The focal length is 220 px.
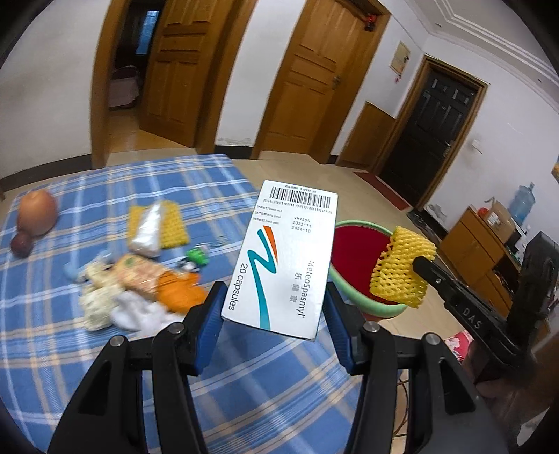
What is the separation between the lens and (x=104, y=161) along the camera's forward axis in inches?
45.01

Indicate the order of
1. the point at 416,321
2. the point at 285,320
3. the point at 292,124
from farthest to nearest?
the point at 292,124 → the point at 416,321 → the point at 285,320

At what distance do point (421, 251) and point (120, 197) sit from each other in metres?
0.435

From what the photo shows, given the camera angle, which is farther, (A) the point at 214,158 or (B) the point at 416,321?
(B) the point at 416,321

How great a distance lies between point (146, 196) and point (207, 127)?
1347 mm

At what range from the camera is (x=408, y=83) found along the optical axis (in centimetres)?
193.8

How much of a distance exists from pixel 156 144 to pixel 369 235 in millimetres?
1899

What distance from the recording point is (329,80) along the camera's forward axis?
1.772 meters

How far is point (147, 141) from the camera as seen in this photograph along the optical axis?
1600mm

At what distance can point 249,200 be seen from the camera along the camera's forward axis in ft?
1.263

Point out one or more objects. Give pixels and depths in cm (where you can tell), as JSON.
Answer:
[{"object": "apple", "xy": [36, 212]}, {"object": "white medicine box", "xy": [289, 258], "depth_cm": 11.2}, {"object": "blue plaid tablecloth", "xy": [64, 358]}, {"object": "plastic bag", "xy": [155, 225], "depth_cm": 23.4}, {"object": "date", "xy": [21, 242]}, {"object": "bin", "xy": [352, 251], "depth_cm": 53.7}]

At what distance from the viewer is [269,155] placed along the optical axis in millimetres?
2029

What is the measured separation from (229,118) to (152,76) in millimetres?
1011

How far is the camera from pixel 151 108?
1.582 meters

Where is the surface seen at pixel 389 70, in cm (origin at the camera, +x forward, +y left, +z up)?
(167.9, -128.6, 183.9)

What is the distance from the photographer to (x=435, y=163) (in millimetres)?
2078

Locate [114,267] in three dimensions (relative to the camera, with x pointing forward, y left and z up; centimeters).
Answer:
(18.9, 18.4, -4.1)

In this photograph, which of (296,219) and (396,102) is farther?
(396,102)
